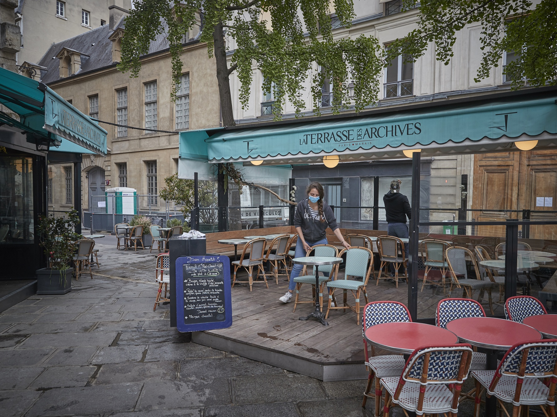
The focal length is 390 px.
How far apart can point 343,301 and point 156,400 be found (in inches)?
135

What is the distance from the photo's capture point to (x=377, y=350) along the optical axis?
409 cm

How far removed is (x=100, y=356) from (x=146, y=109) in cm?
2054

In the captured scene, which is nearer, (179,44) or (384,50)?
(179,44)

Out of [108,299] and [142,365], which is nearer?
[142,365]

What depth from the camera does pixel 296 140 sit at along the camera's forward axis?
6.57 meters

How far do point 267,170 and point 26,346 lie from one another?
6414 mm

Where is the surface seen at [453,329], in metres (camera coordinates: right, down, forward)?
(1.38, 0.95, 3.01)

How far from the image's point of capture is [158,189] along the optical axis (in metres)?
22.3

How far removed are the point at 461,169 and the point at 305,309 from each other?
10.9 ft

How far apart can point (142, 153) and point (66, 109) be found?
18445 millimetres

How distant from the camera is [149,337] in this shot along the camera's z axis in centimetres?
500

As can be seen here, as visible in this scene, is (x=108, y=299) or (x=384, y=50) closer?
(x=108, y=299)

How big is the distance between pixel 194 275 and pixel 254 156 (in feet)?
10.1

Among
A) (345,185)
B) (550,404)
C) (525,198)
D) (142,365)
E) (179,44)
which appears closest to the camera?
(550,404)

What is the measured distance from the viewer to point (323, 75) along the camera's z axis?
1115 centimetres

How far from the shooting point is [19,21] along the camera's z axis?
26084mm

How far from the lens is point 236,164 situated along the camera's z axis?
29.5ft

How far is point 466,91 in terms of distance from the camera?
12996mm

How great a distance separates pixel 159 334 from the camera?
5130 mm

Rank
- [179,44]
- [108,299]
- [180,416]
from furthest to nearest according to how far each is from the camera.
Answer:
[179,44] > [108,299] > [180,416]

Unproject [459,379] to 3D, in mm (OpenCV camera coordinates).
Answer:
(1154, 1087, 2435)

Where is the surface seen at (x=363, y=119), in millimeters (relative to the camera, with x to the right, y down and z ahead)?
(1334, -1397, 6030)
